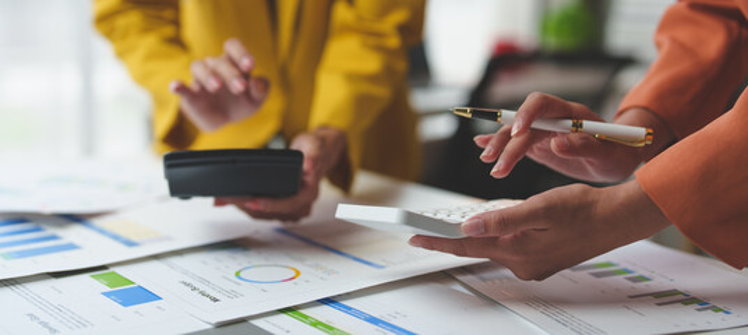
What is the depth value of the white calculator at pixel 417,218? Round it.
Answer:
It's about 81 cm away.
